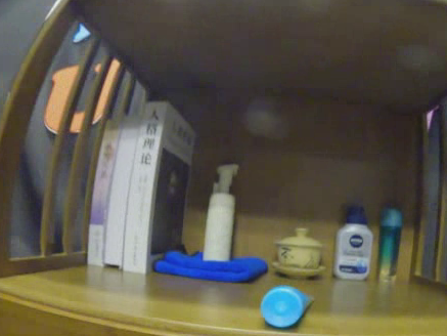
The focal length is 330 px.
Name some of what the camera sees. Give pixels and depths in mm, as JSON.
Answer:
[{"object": "white pump bottle", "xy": [220, 216], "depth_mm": 534}, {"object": "small lidded ceramic cup", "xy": [298, 252], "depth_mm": 468}, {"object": "folded blue cloth", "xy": [210, 266], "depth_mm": 421}, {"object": "slim teal bottle", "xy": [389, 243], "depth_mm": 502}]

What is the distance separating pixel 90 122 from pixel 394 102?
516 mm

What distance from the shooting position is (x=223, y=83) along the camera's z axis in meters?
0.599

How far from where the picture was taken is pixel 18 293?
0.785 ft

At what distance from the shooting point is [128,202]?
1.452 ft

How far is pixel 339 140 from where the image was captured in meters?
0.583

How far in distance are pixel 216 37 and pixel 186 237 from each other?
0.387m

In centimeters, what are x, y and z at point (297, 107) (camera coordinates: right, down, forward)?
(13.4, -13.7, 61.2)

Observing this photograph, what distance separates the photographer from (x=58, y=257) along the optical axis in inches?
14.87

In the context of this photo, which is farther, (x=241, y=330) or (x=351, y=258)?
(x=351, y=258)

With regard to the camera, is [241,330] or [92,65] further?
[92,65]

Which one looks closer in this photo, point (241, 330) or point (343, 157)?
point (241, 330)

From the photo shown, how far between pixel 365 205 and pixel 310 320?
0.364 meters

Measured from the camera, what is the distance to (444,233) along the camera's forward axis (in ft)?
1.325

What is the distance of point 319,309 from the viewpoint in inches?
10.74

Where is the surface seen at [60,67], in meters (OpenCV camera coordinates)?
(-0.660, -0.489, 1.132)

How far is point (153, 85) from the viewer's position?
2.052 feet

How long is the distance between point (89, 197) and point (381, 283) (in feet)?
1.540
